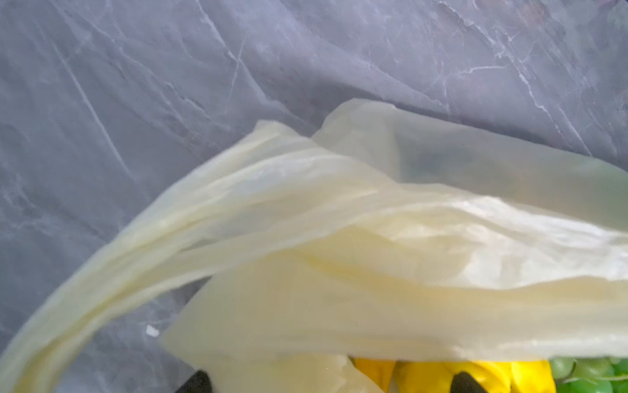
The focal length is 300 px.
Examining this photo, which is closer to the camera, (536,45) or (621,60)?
(536,45)

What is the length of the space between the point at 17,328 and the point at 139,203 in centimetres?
6.3

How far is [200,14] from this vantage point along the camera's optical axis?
0.175 m

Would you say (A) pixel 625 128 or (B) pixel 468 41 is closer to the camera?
(B) pixel 468 41

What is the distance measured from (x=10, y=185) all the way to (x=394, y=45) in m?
0.219

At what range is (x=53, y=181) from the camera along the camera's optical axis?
13.9 centimetres

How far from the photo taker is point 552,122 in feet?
0.825

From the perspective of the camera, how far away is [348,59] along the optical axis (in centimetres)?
19.8

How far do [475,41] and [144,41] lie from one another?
230mm

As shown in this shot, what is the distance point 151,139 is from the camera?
0.154 m

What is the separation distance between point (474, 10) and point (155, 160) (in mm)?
260

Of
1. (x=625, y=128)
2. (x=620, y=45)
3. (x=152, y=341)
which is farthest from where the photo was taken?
(x=620, y=45)

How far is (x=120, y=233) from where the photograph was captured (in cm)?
14.1

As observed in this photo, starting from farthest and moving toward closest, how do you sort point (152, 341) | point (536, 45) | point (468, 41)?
point (536, 45) > point (468, 41) > point (152, 341)

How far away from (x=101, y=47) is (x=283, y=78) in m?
0.088

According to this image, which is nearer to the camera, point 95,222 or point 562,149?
point 95,222

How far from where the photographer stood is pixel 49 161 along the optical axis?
0.140 metres

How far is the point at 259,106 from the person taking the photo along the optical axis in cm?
17.4

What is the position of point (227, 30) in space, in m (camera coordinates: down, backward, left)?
(-0.085, -0.178, 0.047)

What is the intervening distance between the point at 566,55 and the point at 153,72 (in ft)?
1.129

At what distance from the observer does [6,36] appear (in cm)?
14.6

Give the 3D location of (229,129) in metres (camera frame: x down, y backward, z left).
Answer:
(-0.033, -0.166, 0.044)

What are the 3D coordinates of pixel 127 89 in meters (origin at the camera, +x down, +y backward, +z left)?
(-0.047, -0.156, 0.089)
